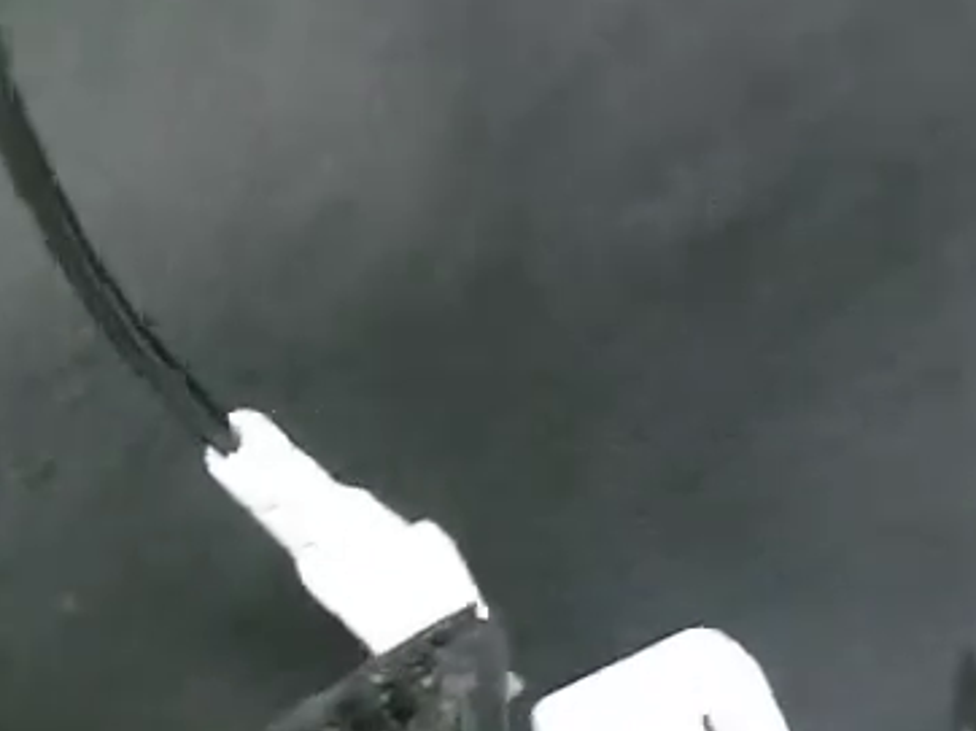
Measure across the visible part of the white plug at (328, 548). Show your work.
Physical span: about 1.5 cm
Opposite edges: (300, 578), (376, 497)
Span in pixels = sqrt((376 - 300)^2 + (578 - 497)^2) = 111 px
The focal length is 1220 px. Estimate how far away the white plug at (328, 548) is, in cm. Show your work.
Distance = focal length * physical span / span in pixels = 1220 * 1.5 / 111 = 16.5 cm
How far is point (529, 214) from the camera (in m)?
0.17
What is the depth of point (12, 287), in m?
0.17
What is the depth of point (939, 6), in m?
0.18
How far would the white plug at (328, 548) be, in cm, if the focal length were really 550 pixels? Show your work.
Distance = focal length * physical span / span in pixels = 550 * 1.5 / 111 = 7.4 cm
